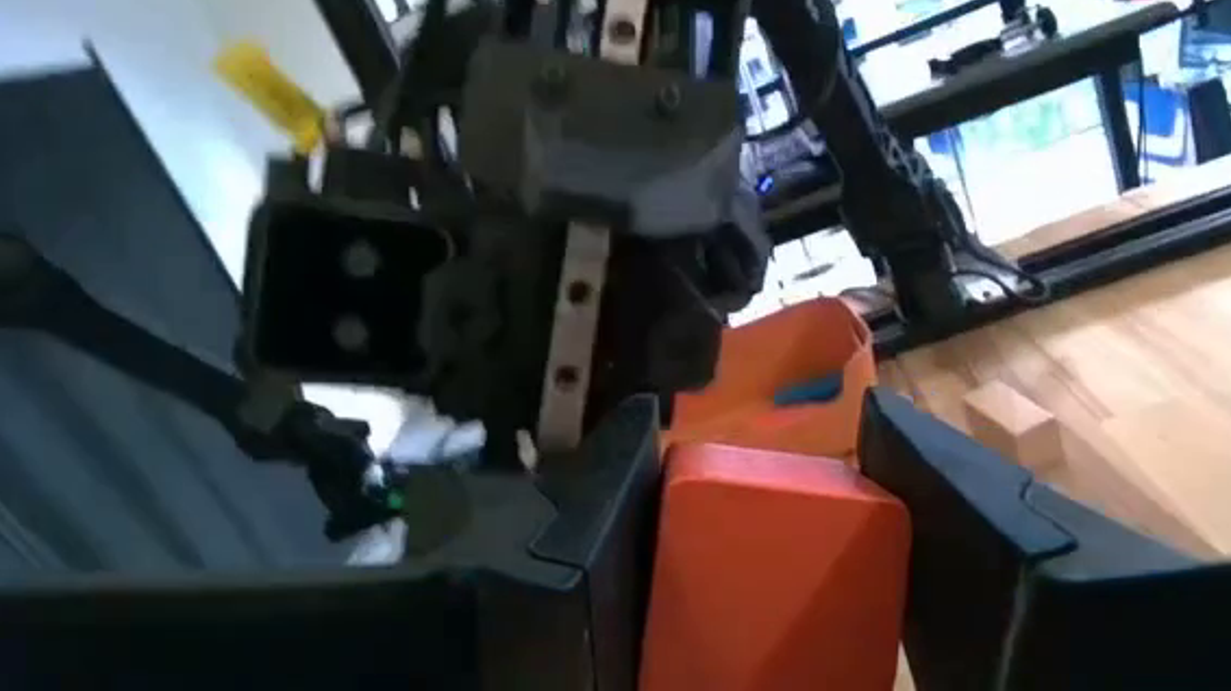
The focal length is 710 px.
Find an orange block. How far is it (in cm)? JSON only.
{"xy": [781, 561], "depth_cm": 7.9}
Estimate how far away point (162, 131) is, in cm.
226.7
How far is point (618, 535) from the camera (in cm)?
7.1
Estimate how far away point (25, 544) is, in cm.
158.6
